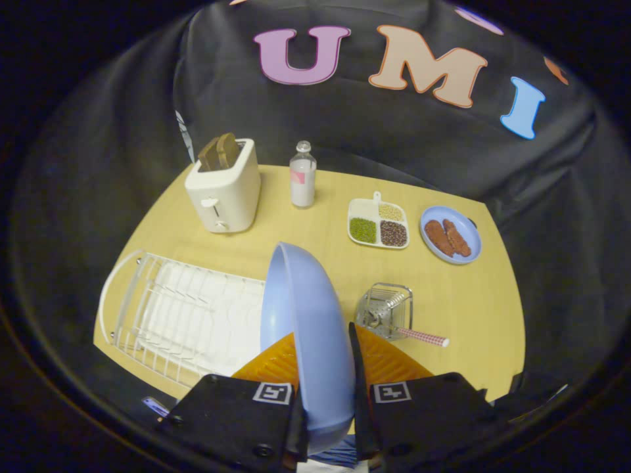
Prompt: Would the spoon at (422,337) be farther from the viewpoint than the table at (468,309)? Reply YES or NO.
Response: NO

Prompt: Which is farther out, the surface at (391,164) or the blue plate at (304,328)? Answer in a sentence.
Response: The surface at (391,164) sits farther back.

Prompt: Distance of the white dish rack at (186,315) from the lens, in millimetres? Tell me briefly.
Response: Somewhere near 359 mm.

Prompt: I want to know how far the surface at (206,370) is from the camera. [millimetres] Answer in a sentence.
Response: It's 293 mm away.

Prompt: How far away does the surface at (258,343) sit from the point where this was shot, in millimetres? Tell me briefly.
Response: Approximately 343 mm.

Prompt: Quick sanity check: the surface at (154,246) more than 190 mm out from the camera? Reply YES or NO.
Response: YES

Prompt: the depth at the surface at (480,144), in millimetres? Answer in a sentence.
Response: It's roughly 549 mm from the lens.

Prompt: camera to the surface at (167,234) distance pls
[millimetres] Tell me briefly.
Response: About 510 mm from the camera.

